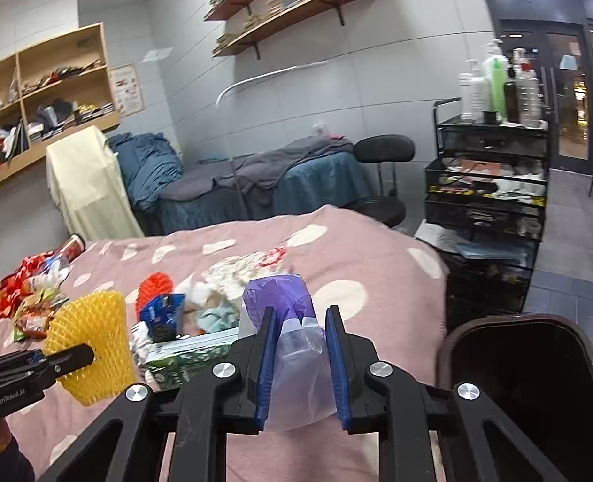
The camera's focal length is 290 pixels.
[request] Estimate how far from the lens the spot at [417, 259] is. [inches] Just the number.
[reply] 15.7
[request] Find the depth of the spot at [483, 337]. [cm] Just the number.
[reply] 29.5
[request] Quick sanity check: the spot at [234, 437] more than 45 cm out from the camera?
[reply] No.
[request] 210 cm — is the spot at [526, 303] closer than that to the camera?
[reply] Yes.
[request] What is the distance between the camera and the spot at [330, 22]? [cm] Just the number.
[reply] 118.3
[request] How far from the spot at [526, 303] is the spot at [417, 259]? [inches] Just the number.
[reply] 44.1
